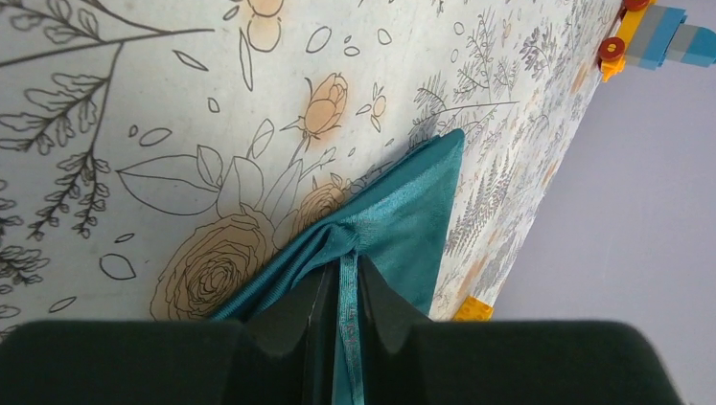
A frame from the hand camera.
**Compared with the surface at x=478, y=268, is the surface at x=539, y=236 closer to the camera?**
Nope

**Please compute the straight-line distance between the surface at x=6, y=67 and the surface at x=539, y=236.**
852 mm

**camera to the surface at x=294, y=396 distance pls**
67 mm

